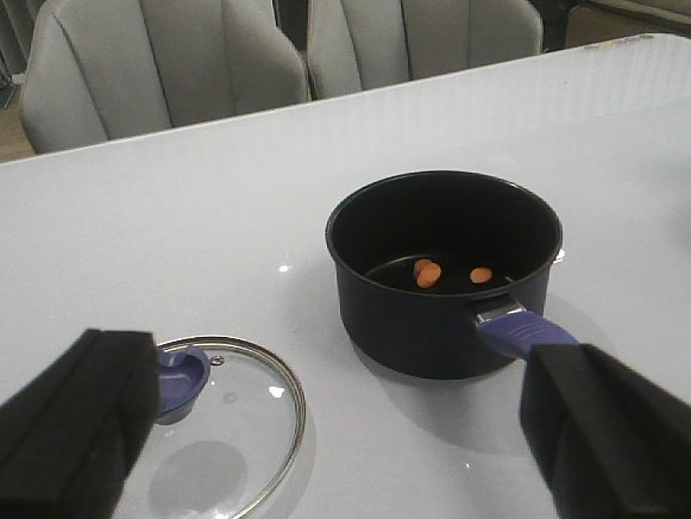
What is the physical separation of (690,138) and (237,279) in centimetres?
56.0

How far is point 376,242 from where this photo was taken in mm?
512

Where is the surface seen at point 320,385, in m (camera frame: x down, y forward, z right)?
(0.092, 0.431, -0.018)

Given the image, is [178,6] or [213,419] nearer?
[213,419]

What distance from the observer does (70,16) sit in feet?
3.224

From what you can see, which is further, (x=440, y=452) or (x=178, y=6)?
(x=178, y=6)

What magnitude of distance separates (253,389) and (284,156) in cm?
39.1

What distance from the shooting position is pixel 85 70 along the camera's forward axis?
1001 millimetres

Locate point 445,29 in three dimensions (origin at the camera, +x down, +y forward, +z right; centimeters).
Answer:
(-47.0, 118.3, 20.4)

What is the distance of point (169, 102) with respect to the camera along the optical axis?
1.104m

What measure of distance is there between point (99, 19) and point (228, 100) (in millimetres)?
253

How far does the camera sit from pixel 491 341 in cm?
34.7

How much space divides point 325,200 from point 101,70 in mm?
607

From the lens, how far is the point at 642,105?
2.580 feet

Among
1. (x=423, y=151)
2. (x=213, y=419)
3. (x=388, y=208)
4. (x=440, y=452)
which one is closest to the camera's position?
(x=440, y=452)

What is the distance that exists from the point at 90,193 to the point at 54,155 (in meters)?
0.146

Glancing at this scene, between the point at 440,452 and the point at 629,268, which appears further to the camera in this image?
the point at 629,268

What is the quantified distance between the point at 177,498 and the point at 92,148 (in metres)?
0.595

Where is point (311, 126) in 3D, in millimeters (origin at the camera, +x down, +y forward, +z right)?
(-188, 821, -49)

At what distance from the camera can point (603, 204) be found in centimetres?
59.8

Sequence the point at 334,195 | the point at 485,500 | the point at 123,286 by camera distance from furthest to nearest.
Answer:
the point at 334,195
the point at 123,286
the point at 485,500

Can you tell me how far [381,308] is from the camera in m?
0.392

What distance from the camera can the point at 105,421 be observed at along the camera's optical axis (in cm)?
8.0
